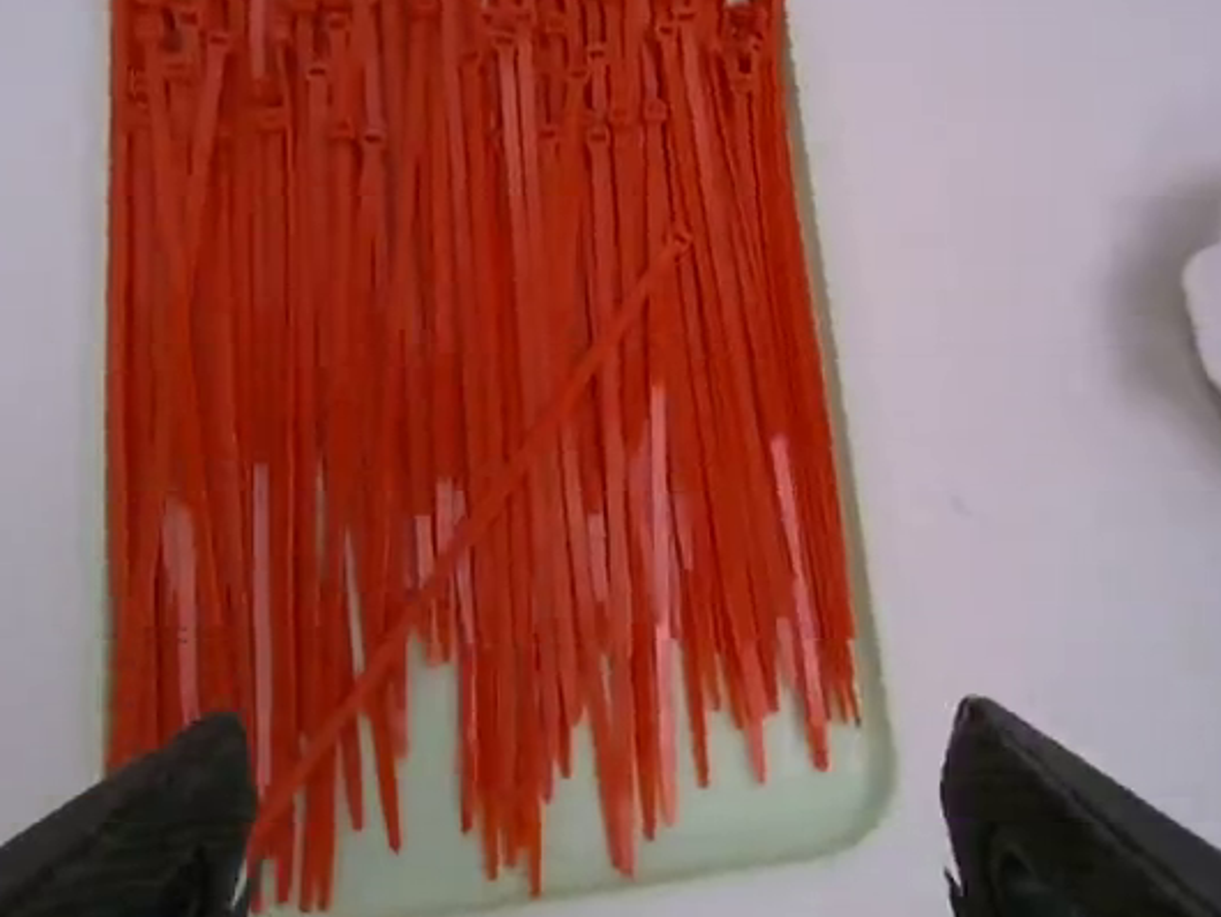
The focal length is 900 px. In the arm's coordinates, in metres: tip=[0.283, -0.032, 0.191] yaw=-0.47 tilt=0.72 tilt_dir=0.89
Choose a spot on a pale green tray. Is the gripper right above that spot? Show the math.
Pale green tray: at (763, 844)
Going straight down, the gripper lands at: (490, 682)
Offset right in the picture ≈ 0.097 m
Offset up in the picture ≈ -0.057 m
Picture right, in the arm's axes = (cos(yaw), sin(yaw)) = (cos(-0.47), sin(-0.47)) = (0.892, -0.453)
Picture up, in the arm's axes = (-sin(yaw), cos(yaw)) = (0.453, 0.892)
Move = offset right × picture right + offset up × picture up = 0.097 × (0.892, -0.453) + (-0.057) × (0.453, 0.892) = (0.061, -0.095) m
Target = tip + move = (0.283, -0.032) + (0.061, -0.095) = (0.344, -0.127) m
Length of the move = √(0.061² + (-0.095)²) = 0.113 m
Lined up (within 0.02 m)? 0.113 ≥ 0.02, so no
